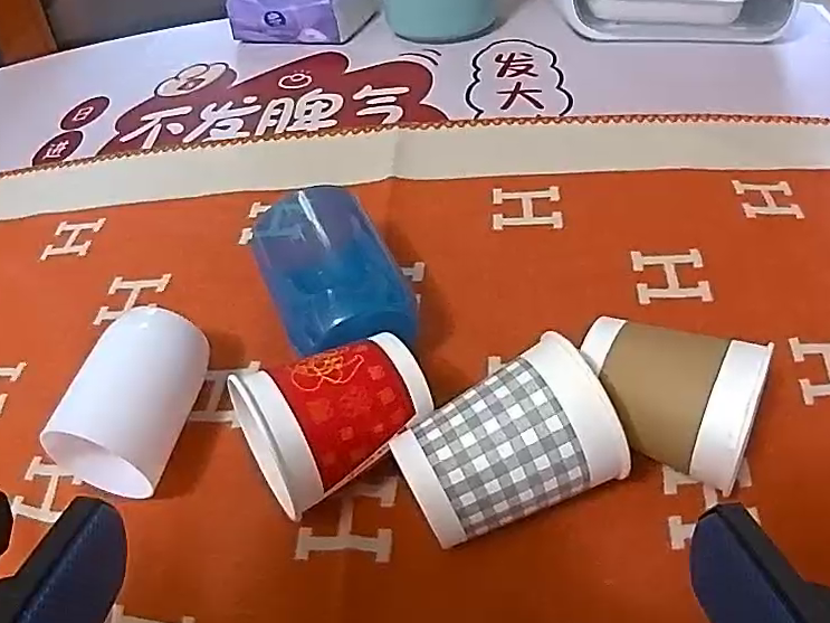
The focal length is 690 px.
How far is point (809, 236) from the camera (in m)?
0.414
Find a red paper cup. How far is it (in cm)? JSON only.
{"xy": [317, 418], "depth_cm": 29.4}
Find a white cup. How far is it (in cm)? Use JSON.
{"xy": [125, 408], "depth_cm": 32.1}
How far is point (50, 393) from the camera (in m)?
0.401
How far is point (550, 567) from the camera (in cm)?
29.5
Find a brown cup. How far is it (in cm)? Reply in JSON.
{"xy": [684, 393], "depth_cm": 27.9}
